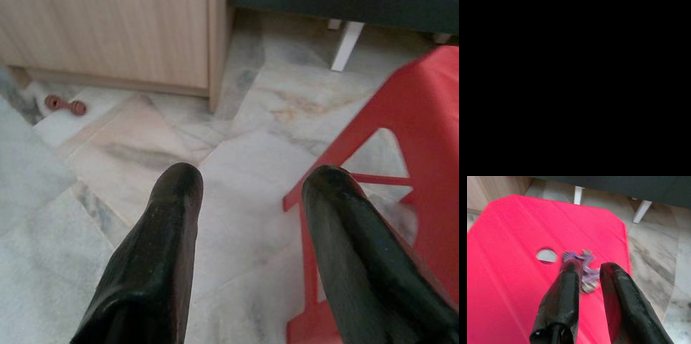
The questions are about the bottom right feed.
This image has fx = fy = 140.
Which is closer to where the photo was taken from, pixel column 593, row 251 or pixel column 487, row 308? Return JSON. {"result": "pixel column 487, row 308"}
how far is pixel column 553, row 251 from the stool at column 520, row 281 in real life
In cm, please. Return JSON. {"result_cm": 6.3}
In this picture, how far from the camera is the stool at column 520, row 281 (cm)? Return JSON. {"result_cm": 18.1}
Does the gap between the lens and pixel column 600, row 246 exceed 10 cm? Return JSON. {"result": true}
